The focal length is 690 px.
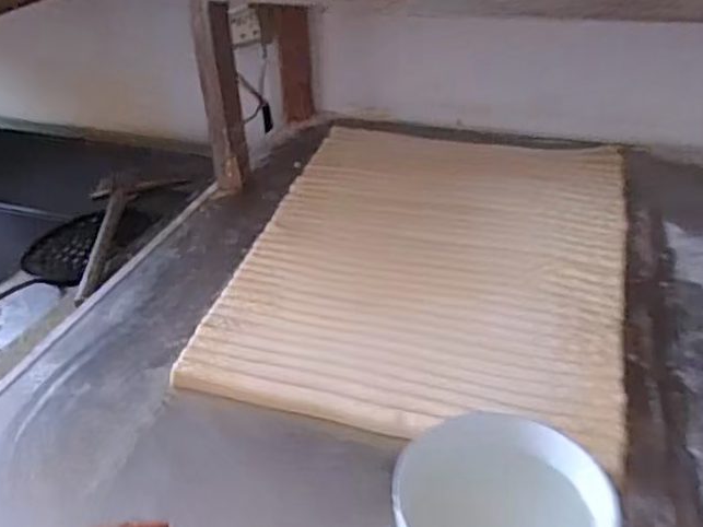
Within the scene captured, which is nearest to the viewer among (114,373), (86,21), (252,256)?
(114,373)

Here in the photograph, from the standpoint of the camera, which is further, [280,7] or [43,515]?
[280,7]

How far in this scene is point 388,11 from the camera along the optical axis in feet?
3.763

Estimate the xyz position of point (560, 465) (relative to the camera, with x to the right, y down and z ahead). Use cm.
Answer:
(14.7, 14.2, 49.2)

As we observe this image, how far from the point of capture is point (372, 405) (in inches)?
24.84

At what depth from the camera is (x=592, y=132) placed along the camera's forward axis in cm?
108.8

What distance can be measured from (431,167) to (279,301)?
362 mm

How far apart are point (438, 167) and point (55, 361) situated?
1.893 feet

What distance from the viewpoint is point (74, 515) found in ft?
1.866

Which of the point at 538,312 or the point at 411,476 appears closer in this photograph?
the point at 411,476

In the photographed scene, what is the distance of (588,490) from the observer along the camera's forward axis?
48.4 centimetres

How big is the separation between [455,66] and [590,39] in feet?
0.721

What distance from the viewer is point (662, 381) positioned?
0.660 metres

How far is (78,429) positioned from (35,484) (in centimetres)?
7.0

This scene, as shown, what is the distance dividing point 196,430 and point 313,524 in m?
0.153

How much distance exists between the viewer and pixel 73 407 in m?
0.680

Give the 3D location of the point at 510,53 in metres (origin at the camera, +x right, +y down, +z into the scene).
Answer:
(0.252, -0.334, 1.106)

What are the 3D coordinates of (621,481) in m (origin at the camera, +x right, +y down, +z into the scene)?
(0.217, 0.175, 0.561)

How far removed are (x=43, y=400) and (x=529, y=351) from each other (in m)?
0.484

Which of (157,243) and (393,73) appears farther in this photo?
(393,73)

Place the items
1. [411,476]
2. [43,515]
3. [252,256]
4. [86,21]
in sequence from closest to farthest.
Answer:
[411,476] → [43,515] → [252,256] → [86,21]

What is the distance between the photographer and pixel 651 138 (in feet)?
3.363

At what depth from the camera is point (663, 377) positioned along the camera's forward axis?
66.5cm
